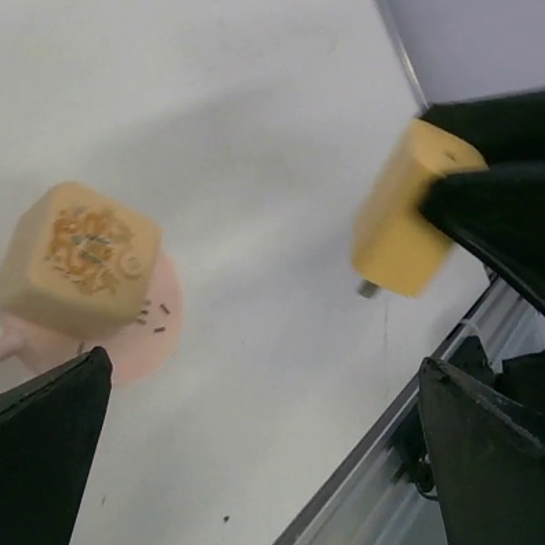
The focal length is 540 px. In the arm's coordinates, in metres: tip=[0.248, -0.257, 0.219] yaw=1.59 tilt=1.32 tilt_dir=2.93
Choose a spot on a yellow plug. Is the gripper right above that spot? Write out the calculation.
Yellow plug: at (400, 251)
Spot straight below the gripper: (22, 428)
Offset right in the image ≈ 0.034 m
Offset up in the image ≈ 0.037 m
Image right, in the arm's axes = (cos(yaw), sin(yaw)) = (cos(1.59), sin(1.59)) = (-0.019, 1.000)
Image up, in the arm's axes = (-sin(yaw), cos(yaw)) = (-1.000, -0.019)
Move = offset right × image right + offset up × image up = 0.034 × (-0.019, 1.000) + 0.037 × (-1.000, -0.019) = (-0.038, 0.033) m
Target = tip + move = (0.248, -0.257) + (-0.038, 0.033) = (0.210, -0.224) m
Distance to move = √((-0.038)² + 0.033²) = 0.050 m
Lined up (within 0.02 m)? 0.050 ≥ 0.02, so no
